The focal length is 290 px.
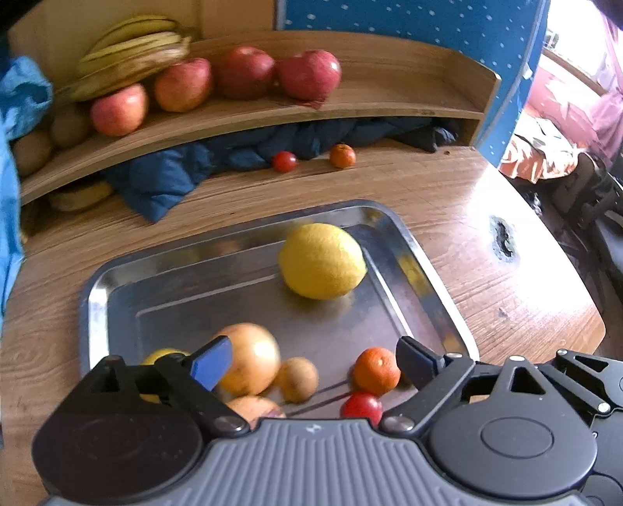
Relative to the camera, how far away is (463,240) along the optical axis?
10.98 inches

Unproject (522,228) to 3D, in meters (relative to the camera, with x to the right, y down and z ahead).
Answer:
(0.272, -0.054, 0.302)

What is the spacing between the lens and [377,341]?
0.214 meters

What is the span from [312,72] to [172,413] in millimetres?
302

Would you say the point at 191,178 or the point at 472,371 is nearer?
the point at 472,371

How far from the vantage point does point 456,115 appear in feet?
1.078

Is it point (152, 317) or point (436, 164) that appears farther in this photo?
point (436, 164)

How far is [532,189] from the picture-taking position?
1.450 metres

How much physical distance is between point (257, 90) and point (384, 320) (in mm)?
264

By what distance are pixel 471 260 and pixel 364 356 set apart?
165mm

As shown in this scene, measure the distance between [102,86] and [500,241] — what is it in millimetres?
455

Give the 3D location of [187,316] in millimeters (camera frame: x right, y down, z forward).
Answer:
(-100, 37, 211)

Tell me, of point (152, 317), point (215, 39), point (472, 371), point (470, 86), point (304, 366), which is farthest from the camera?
point (470, 86)

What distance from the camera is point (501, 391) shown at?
60 millimetres

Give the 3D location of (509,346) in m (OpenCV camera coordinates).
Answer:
(0.180, 0.072, 0.216)

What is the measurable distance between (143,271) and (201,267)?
54 millimetres

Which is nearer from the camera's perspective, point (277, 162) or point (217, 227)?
point (217, 227)

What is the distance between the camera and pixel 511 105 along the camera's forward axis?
1.268 ft

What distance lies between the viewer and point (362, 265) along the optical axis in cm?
21.2

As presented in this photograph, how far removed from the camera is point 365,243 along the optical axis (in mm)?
263

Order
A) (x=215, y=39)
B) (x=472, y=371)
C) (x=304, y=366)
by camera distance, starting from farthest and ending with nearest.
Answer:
(x=215, y=39)
(x=304, y=366)
(x=472, y=371)

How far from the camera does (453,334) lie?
210 mm

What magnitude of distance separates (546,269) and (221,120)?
0.407 meters
